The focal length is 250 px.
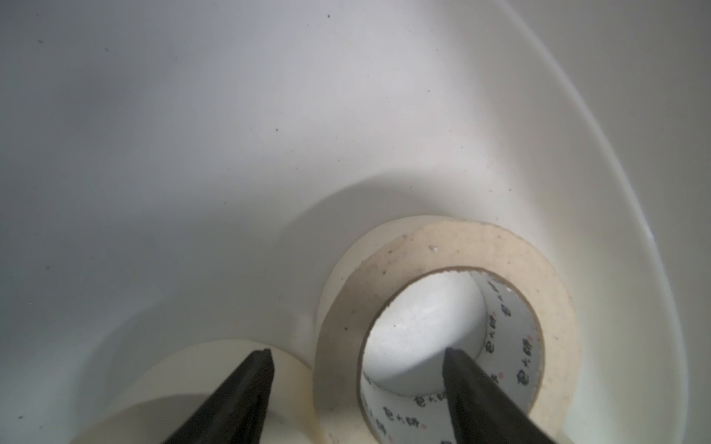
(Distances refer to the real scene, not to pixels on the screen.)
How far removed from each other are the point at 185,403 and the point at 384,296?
0.082 metres

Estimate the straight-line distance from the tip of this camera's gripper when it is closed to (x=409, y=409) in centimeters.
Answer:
6.3

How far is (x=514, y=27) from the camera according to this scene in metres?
0.129

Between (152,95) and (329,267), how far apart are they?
4.30 inches

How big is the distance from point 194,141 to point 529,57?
173 mm

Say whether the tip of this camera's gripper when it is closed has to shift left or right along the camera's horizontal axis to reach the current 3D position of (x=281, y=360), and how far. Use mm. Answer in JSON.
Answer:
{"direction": "left", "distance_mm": 36}

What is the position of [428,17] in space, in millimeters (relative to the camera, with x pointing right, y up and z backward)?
(36, 94, -123)

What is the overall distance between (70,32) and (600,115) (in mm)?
261

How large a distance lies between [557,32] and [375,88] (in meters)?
0.104

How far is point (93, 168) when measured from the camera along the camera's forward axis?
0.112 metres

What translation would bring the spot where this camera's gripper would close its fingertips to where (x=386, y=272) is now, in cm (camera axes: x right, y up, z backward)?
(1.2, 3.2, 0.0)

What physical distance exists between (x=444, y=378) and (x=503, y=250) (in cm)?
5.2

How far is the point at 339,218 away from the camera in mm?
126

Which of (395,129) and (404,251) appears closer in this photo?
(404,251)

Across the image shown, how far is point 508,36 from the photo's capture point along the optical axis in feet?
0.422

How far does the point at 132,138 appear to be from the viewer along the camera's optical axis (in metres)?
0.112

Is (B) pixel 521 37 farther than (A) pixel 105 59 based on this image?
Yes

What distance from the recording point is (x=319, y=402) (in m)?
0.097

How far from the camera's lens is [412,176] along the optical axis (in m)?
0.128

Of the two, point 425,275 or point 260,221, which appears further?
point 260,221

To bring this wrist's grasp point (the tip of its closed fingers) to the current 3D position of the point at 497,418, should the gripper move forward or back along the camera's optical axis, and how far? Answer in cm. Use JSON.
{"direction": "back", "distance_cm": 3.3}

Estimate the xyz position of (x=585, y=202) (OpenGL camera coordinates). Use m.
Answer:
(0.132, 0.010, -0.142)

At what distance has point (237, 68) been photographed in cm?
11.4

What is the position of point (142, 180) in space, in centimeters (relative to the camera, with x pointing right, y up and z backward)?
(-9.8, 1.8, -11.4)

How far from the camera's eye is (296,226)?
0.124 meters
